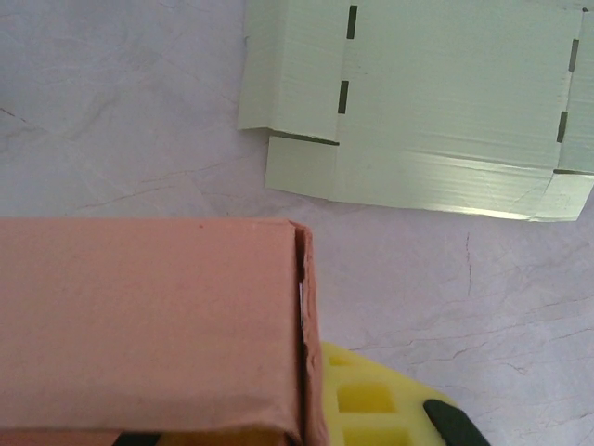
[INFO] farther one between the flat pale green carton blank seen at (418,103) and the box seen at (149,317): flat pale green carton blank
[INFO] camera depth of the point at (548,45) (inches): 9
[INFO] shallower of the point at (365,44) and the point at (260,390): point at (260,390)
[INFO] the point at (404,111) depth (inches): 9
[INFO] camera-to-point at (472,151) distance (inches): 9
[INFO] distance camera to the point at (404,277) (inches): 10
